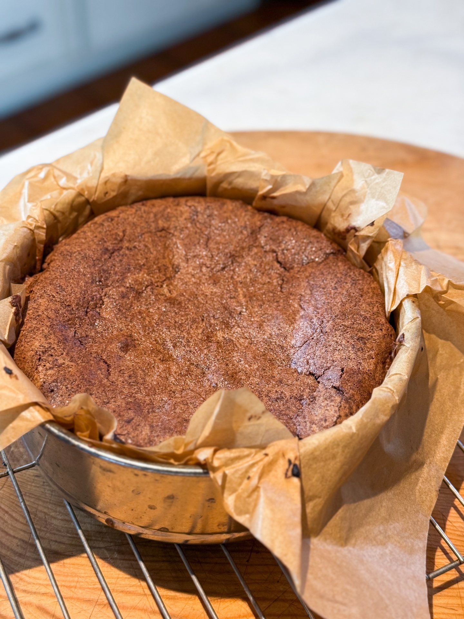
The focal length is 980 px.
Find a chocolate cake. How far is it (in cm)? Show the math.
Pixel: (203, 317)
Edge pixels: (26, 308), (391, 330)
Size in the image = sqrt((391 - 26)**2 + (330 - 308)**2) = 366 px
True size ~ 19.5 cm
Depth = focal length * true size / size in the image = 980 * 19.5 / 366 = 52.2 cm
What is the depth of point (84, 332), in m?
0.51
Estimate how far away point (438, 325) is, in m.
0.52
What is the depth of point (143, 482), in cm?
43.4
